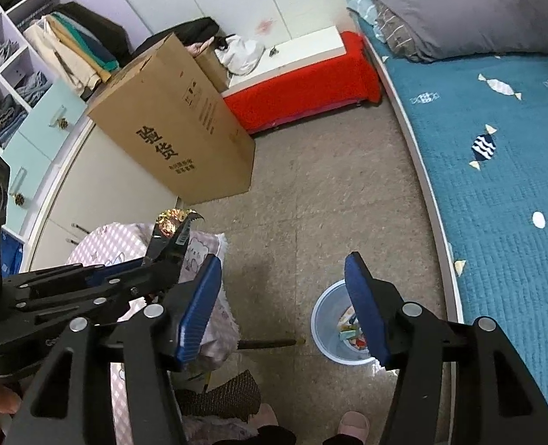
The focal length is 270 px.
1. What depth would a depth sensor at the camera report for the wrapper at (172, 240)? In centimeters, please.
17
2. At what distance from the camera does point (94, 241) appear? In centimeters, please.
58
3. What's the distance from my viewpoint to point (378, 124)? In centimeters, please.
124
4. Determine whether point (336, 322) is located at a distance greater than 50 cm from the camera. Yes or no?
yes
5. i need the depth for point (396, 309)
In centimeters, please.
8
